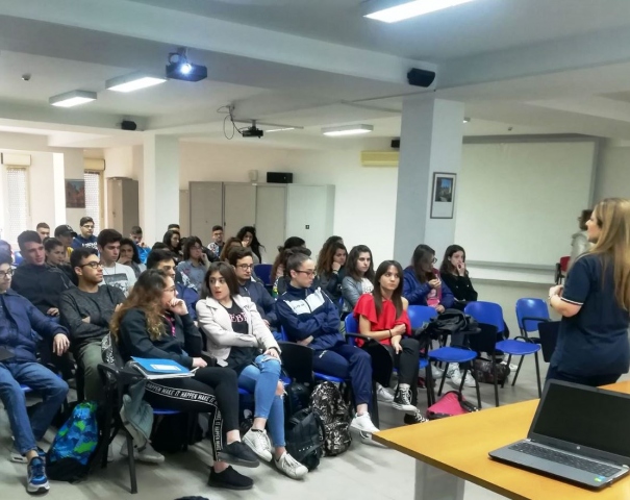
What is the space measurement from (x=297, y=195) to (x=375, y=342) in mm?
8199

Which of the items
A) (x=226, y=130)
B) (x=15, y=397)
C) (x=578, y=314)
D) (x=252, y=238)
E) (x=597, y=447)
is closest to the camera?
(x=597, y=447)

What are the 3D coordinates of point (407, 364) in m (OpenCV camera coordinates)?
(0.64, 0.79, 3.79)

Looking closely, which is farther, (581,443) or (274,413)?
(274,413)

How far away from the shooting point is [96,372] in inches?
124

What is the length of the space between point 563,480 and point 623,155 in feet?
27.6

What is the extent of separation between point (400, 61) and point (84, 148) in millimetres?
10517

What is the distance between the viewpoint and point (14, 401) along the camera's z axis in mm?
2918

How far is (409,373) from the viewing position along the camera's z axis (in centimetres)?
380

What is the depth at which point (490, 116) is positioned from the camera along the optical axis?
6.55 metres

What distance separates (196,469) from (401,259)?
3186 mm

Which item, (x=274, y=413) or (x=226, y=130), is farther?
(x=226, y=130)

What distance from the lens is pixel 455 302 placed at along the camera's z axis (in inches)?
198

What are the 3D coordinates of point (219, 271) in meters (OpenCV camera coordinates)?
(-0.61, 0.14, 3.48)

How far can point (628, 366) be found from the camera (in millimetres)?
2443

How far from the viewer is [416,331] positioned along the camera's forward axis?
4043 mm

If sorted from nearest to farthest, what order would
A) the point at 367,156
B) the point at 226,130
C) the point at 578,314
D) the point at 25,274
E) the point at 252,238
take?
1. the point at 578,314
2. the point at 25,274
3. the point at 252,238
4. the point at 226,130
5. the point at 367,156

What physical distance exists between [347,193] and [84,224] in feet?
18.7

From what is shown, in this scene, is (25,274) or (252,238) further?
(252,238)

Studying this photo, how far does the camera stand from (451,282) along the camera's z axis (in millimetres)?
5312

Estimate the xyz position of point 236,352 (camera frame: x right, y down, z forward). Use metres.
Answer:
(-0.49, 0.65, 3.43)

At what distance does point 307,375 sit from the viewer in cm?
350

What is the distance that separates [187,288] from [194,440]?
1355 millimetres
